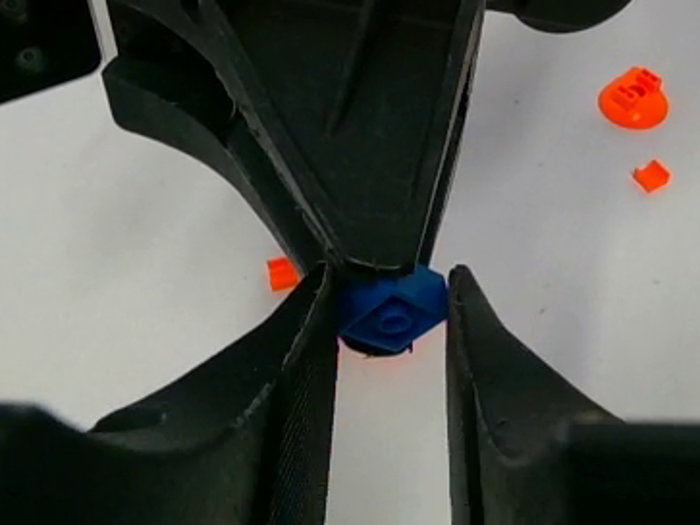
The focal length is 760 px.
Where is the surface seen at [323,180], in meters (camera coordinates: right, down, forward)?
(-0.005, -0.016, 0.144)

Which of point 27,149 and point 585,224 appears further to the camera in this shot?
point 27,149

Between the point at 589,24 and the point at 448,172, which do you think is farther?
the point at 589,24

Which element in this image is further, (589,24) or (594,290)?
(594,290)

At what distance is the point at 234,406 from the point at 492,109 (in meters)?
0.451

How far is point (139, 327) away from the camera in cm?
44.1

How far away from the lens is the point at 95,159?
51.7 centimetres

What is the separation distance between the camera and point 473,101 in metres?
0.510

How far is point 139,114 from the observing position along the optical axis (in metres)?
0.208

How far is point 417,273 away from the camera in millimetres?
137

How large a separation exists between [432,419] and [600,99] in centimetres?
25.1

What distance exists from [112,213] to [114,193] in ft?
0.053

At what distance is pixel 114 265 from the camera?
46.7 centimetres

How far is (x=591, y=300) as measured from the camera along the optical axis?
41.6cm

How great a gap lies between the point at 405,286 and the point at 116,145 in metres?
0.429

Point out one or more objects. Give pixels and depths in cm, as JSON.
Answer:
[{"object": "blue brick", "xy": [392, 309], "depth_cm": 13.7}]

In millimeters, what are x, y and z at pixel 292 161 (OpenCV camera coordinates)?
(-11, -20, 146)

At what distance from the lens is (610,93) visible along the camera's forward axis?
19.33 inches
